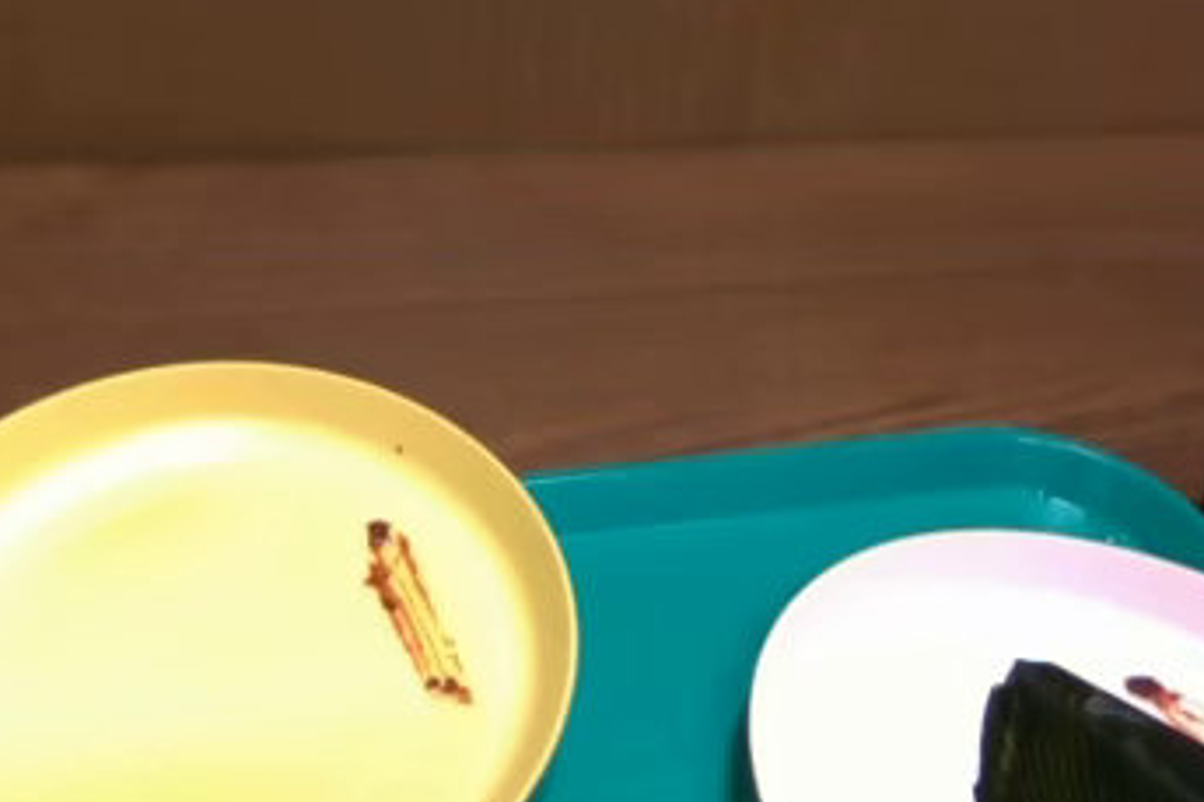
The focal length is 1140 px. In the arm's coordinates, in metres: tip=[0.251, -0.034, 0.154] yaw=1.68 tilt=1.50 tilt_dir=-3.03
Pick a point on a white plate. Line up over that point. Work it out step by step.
White plate: at (894, 730)
Spot straight below the gripper: below the image
Error right in the image ≈ 0.125 m
Error up in the image ≈ 0.133 m
Image right, in the arm's axes = (cos(yaw), sin(yaw)) = (cos(1.68), sin(1.68)) = (-0.109, 0.994)
Image up, in the arm's axes = (-sin(yaw), cos(yaw)) = (-0.994, -0.109)
Move = error right × image right + error up × image up = 0.125 × (-0.109, 0.994) + 0.133 × (-0.994, -0.109) = (-0.146, 0.110) m
Target = tip + move = (0.251, -0.034) + (-0.146, 0.110) = (0.105, 0.076) m
Length of the move = √((-0.146)² + 0.110²) = 0.183 m
Lined up already (within 0.02 m)? 0.183 ≥ 0.02, so no
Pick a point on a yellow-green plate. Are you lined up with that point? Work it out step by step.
Yellow-green plate: at (204, 642)
Spot straight below the gripper: below the image
Error right in the image ≈ -0.055 m
Error up in the image ≈ 0.151 m
Image right, in the arm's axes = (cos(yaw), sin(yaw)) = (cos(1.68), sin(1.68)) = (-0.109, 0.994)
Image up, in the arm's axes = (-sin(yaw), cos(yaw)) = (-0.994, -0.109)
Move = error right × image right + error up × image up = -0.055 × (-0.109, 0.994) + 0.151 × (-0.994, -0.109) = (-0.144, -0.071) m
Target = tip + move = (0.251, -0.034) + (-0.144, -0.071) = (0.107, -0.105) m
Length of the move = √((-0.144)² + (-0.071)²) = 0.161 m
Lined up (within 0.02 m)? 0.161 ≥ 0.02, so no
